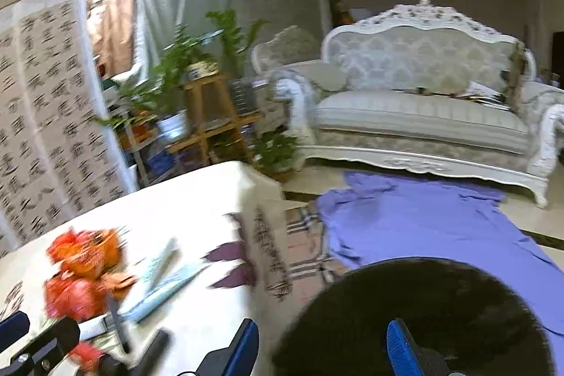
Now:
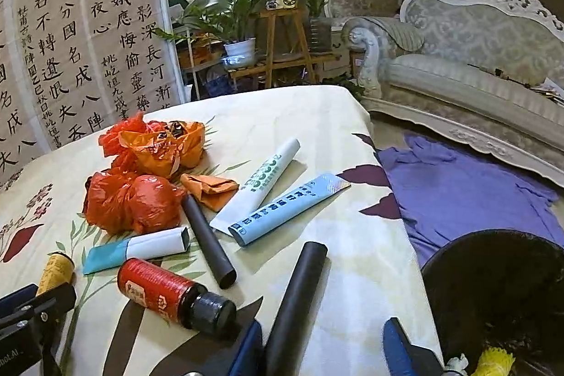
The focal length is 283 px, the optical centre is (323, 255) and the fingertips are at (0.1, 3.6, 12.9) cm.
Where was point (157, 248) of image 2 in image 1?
[89, 332]
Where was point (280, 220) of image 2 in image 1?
[156, 303]
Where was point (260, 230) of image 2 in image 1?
[143, 312]
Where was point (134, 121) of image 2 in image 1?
[66, 235]
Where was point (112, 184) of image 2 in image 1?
[58, 288]
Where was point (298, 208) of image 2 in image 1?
[167, 292]
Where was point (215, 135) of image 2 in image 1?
[129, 234]
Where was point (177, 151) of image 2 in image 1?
[98, 257]
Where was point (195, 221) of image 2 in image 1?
[110, 310]
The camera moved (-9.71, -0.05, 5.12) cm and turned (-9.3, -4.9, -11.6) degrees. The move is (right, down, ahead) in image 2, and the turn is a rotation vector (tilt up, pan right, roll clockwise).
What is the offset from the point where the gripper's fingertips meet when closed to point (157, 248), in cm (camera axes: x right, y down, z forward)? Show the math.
Match in image 1: (89, 332)
Lens distortion: too large to triangulate
Depth ≈ 15.2 cm
Right of the camera ≈ -10.2 cm
Down from the camera ≈ -0.4 cm
From the fingertips = (right, down, depth) − fingertips = (-10.2, -0.4, 15.2) − (0.1, 3.6, 12.9) = (-10.3, -4.0, 2.3) cm
If I closed now, would that point be between the fingertips? no
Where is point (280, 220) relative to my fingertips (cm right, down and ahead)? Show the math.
Match in image 1: (156, 303)
Lens distortion: too large to triangulate
Depth ≈ 16.2 cm
Right of the camera = (x − centre x) × depth ÷ focal length = (280 − 323) × 16.2 ÷ 283 = -2.5 cm
Down from the camera = (y − centre y) × depth ÷ focal length = (220 − 255) × 16.2 ÷ 283 = -2.0 cm
From the fingertips = (right, down, depth) − fingertips = (-2.5, -2.0, 16.2) − (0.1, 3.6, 12.9) = (-2.6, -5.6, 3.3) cm
If I closed now, would that point be between the fingertips? no
